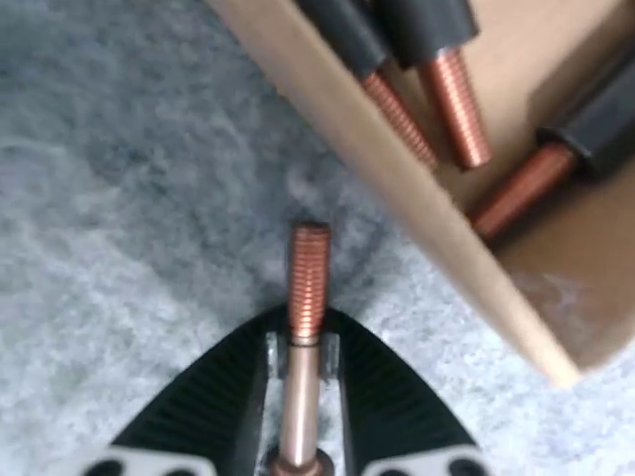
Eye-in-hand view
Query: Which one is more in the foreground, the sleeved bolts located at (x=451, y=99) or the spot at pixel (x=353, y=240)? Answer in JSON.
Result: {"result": "sleeved bolts located at (x=451, y=99)"}
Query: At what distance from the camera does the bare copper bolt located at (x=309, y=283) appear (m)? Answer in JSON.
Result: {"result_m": 0.116}
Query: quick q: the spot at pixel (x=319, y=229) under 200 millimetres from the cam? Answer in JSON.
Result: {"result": true}
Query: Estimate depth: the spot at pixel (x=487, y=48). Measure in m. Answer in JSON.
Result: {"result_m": 0.121}
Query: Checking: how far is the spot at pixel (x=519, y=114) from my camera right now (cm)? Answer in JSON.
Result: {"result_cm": 12.7}
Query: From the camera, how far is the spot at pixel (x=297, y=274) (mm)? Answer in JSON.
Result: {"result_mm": 118}
